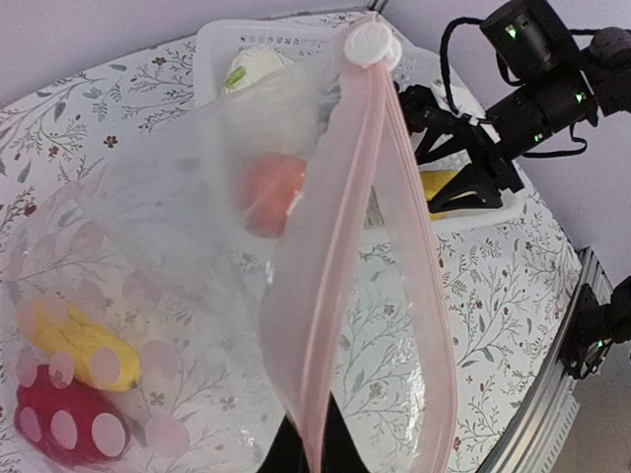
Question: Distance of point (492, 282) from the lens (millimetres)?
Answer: It's roughly 420 millimetres from the lens.

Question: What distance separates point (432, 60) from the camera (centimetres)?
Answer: Close to 41.6 centimetres.

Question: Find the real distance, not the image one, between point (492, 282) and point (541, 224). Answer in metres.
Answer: Looks like 0.217 metres.

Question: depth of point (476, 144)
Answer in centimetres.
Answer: 27.1 centimetres or so.

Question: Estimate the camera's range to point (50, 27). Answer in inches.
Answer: Estimated at 10.3 inches.

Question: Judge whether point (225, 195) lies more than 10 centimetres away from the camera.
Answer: Yes.

